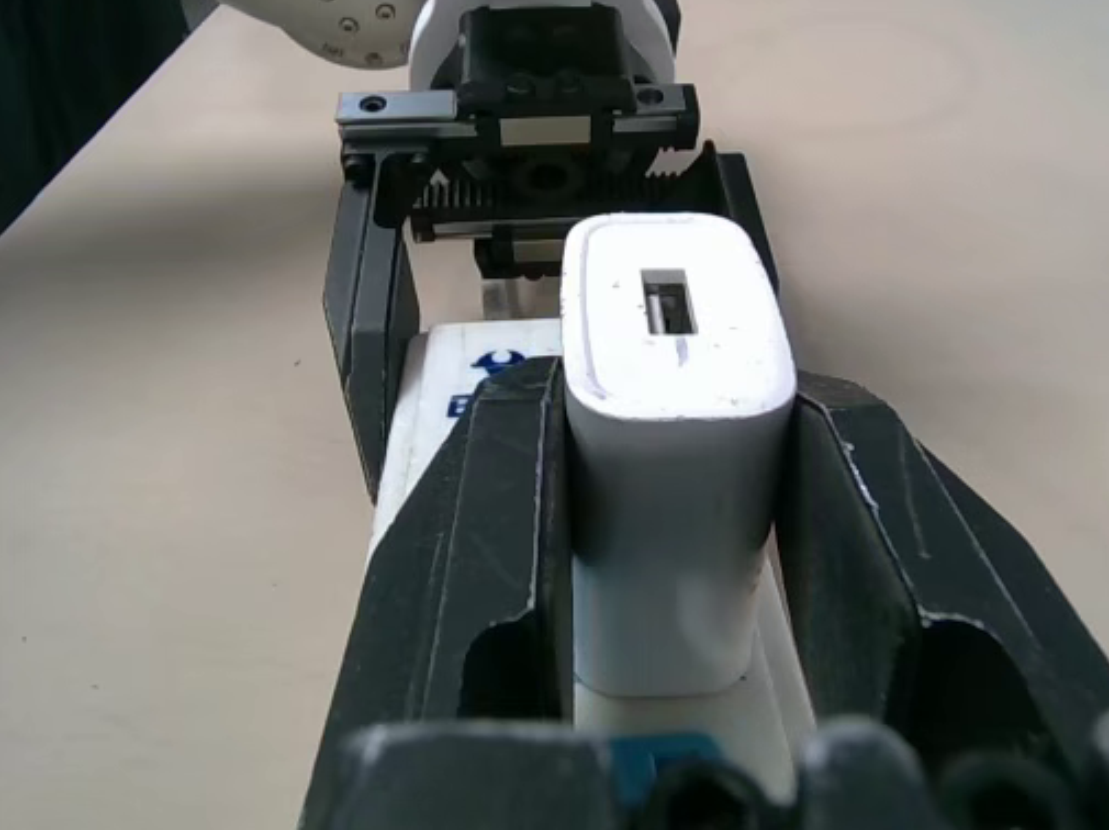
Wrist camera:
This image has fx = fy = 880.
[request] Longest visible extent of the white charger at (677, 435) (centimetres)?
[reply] 5.7 centimetres
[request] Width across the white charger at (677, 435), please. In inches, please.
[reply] 0.8 inches
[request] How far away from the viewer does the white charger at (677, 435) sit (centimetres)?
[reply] 8.0 centimetres
